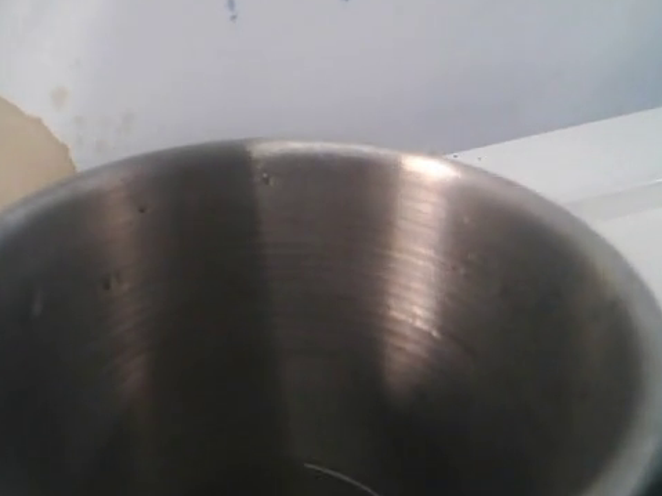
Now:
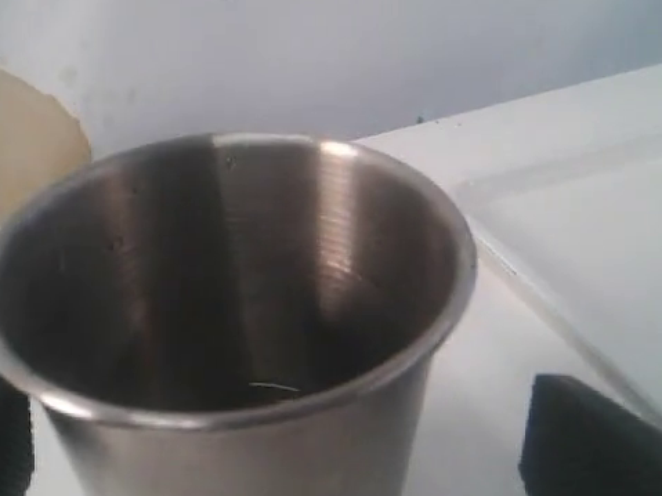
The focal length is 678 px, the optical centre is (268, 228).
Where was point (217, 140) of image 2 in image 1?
[253, 148]
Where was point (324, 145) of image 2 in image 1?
[400, 160]
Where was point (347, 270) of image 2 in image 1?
[425, 327]
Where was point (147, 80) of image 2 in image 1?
[144, 106]
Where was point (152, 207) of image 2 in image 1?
[164, 235]
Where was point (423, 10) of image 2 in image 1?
[443, 43]
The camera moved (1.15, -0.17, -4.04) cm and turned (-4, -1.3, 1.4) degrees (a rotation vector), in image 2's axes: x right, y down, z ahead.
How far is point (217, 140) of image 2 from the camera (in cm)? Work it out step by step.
Same point in image 1: (253, 148)
Lens distortion: small
With the camera's turn undone = (253, 148) rotated by (4, 1.3, -1.4) degrees = (266, 100)
Shift in x = 266 - 217 = 49 px
Pixels from centre = 266 - 268 = -2 px
Depth = (focal length * move right - pixels from centre * move ahead) / shift = (678 * 1.15 - (-2) * (-4.04)) / 49 = (779.7 - 8.08) / 49 = 771.62 / 49 = 15.7 cm
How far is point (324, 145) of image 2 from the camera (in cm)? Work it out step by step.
Same point in image 1: (400, 160)
Lens distortion: small
With the camera's turn undone = (400, 160) rotated by (4, 1.3, -1.4) degrees = (415, 108)
Shift in x = 415 - 324 = 91 px
Pixels from centre = 415 - 268 = 147 px
Depth = (focal length * move right - pixels from centre * move ahead) / shift = (678 * 1.15 - 147 * (-4.04)) / 91 = (779.7 - (-593.88)) / 91 = 1373.58 / 91 = 15.1 cm
